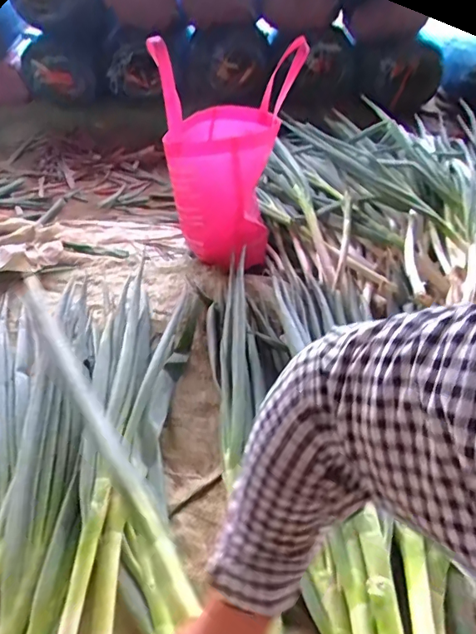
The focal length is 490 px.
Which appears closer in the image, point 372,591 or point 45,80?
point 372,591

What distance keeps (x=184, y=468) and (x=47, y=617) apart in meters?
0.28

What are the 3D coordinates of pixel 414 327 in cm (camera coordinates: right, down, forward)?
(10.9, 0.6, 30.0)

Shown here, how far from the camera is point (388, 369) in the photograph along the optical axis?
292 mm

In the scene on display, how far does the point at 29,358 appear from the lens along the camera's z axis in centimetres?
92.2

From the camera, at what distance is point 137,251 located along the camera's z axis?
1.27 meters

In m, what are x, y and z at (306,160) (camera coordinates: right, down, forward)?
(0.194, -0.441, 1.373)

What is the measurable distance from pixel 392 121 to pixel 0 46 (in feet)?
5.48

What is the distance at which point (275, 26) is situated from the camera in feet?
6.99

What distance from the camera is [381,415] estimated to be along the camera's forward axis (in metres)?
0.30

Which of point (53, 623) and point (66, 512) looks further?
point (66, 512)

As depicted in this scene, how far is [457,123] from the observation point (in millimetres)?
1682

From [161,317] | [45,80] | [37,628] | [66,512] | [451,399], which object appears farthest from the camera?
[45,80]

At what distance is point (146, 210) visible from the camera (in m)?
1.46

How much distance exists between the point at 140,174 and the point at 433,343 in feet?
5.13

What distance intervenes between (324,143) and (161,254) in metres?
0.52

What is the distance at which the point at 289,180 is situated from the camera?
1.31 m

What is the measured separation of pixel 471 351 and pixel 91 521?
0.57m

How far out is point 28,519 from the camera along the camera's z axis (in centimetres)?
64.2

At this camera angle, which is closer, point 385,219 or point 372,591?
point 372,591

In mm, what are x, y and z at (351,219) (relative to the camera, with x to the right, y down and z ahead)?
(266, -229, 1137)

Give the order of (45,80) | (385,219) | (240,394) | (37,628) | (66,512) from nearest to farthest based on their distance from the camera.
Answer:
(37,628), (66,512), (240,394), (385,219), (45,80)

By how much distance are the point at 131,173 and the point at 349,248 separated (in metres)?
0.87
